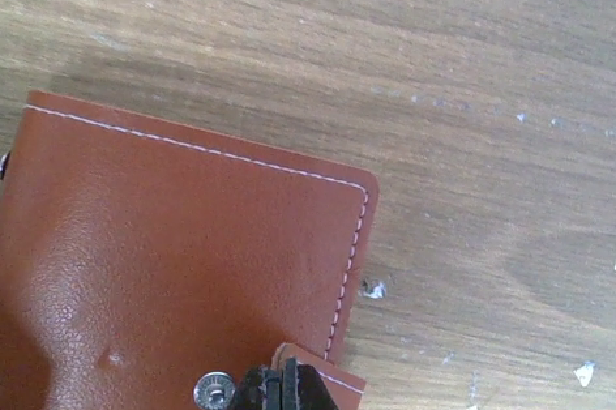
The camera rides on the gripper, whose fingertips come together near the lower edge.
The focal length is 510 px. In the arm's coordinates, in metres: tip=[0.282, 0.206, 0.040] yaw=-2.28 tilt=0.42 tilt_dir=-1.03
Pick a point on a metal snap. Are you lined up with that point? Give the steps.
Metal snap: at (212, 392)
Spot straight below the gripper: (264, 348)
Gap right in the picture: about -0.014 m
Gap up in the picture: about -0.001 m
Picture right, in the arm's axes = (cos(yaw), sin(yaw)) = (cos(-2.28), sin(-2.28)) = (-0.651, -0.759)
Picture up, in the arm's axes = (-sin(yaw), cos(yaw)) = (0.759, -0.651)
Move = gap right * picture right + gap up * picture up = -0.014 * (-0.651, -0.759) + (-0.001) * (0.759, -0.651) = (0.008, 0.011) m
Goal = tip + move = (0.282, 0.206) + (0.008, 0.011) = (0.290, 0.217) m
Distance to move = sqrt(0.008^2 + 0.011^2) = 0.014 m
Lined up (within 0.02 m)? 0.014 < 0.02, so yes
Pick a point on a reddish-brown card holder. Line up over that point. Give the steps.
Reddish-brown card holder: at (161, 257)
Spot straight below the gripper: (264, 348)
Gap right in the picture: about -0.021 m
Gap up in the picture: about 0.026 m
Picture right, in the arm's axes = (cos(yaw), sin(yaw)) = (cos(-2.28), sin(-2.28)) = (-0.651, -0.759)
Picture up, in the arm's axes = (-sin(yaw), cos(yaw)) = (0.759, -0.651)
Move = gap right * picture right + gap up * picture up = -0.021 * (-0.651, -0.759) + 0.026 * (0.759, -0.651) = (0.033, -0.001) m
Goal = tip + move = (0.282, 0.206) + (0.033, -0.001) = (0.315, 0.205) m
Distance to move = sqrt(0.033^2 + (-0.001)^2) = 0.033 m
Lined up before the move (within 0.02 m)? 0.033 >= 0.02, so no
